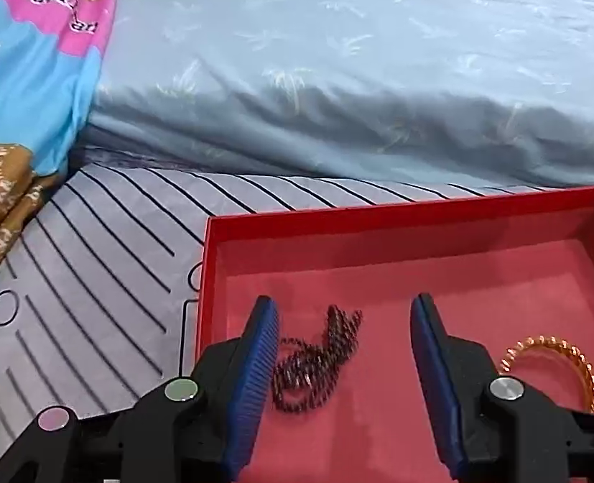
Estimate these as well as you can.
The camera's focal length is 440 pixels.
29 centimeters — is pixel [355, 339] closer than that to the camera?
Yes.
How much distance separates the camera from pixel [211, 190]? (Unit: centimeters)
30.0 centimeters.
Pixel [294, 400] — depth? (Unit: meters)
0.203 meters.
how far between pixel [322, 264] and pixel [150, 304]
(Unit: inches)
4.0 inches.
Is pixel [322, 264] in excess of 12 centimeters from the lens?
Yes.
